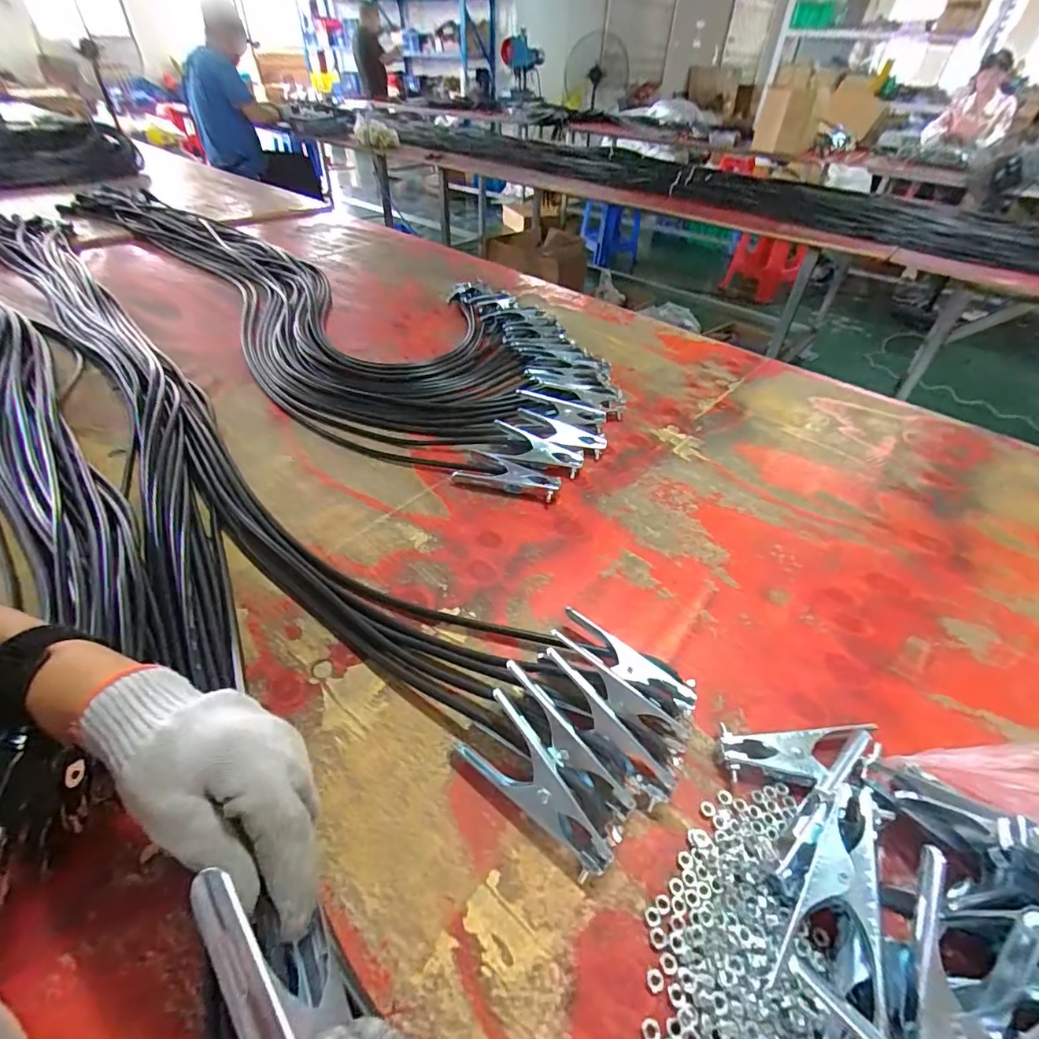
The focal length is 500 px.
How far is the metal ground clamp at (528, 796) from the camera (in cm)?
36.9
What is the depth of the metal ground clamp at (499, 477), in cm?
65.6
